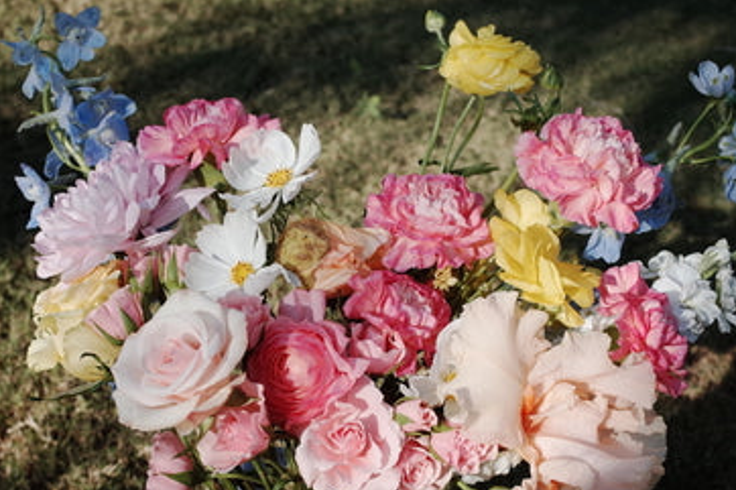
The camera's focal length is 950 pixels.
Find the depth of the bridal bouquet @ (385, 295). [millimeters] 476mm.
